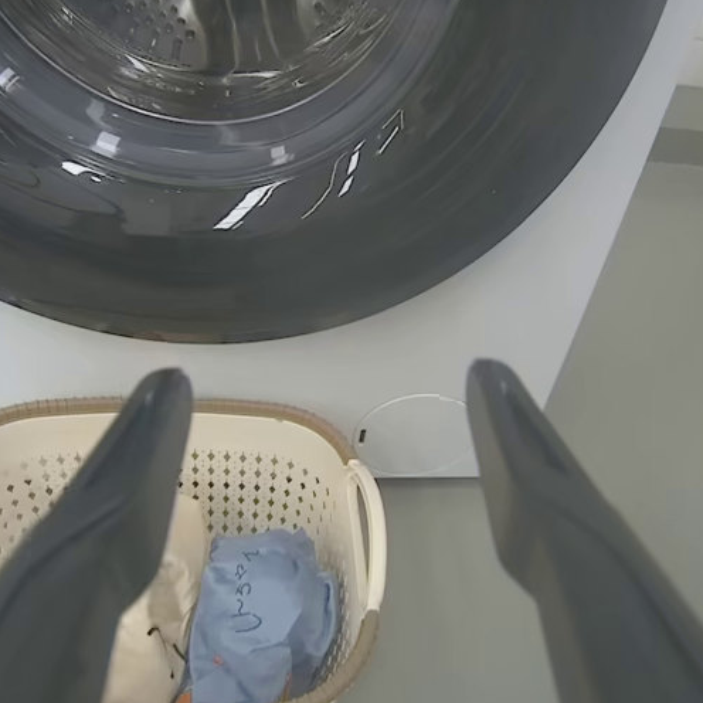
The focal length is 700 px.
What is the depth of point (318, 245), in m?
0.42
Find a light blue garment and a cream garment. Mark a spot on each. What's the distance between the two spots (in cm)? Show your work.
Light blue garment: pixel (264, 621), depth: about 41.0 cm
Cream garment: pixel (156, 621), depth: about 43.3 cm
Offset in the image plane: about 7.0 cm
Depth offset = 43.3 - 41.0 = 2.3 cm
Distance = sqrt(offset in the image plane^2 + depth offset^2) = sqrt(7.0^2 + 2.3^2) = 7.4 cm
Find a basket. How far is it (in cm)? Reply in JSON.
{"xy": [275, 476], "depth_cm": 53.1}
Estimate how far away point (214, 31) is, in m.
0.42
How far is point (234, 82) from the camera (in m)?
0.43
